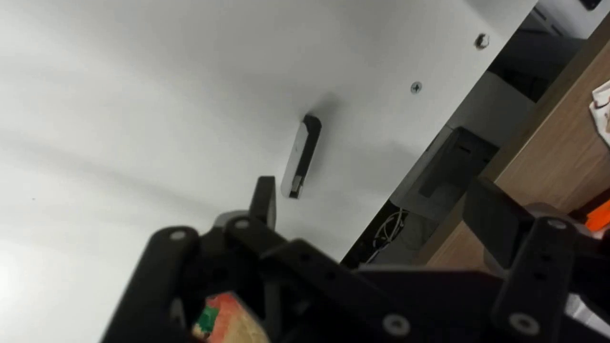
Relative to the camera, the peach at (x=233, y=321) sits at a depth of 220 mm.
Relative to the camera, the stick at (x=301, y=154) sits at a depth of 208 mm.
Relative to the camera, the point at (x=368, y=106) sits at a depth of 224 mm.
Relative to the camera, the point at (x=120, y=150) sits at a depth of 195 mm.
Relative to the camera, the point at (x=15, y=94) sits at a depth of 169 mm.
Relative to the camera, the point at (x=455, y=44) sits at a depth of 220 mm.
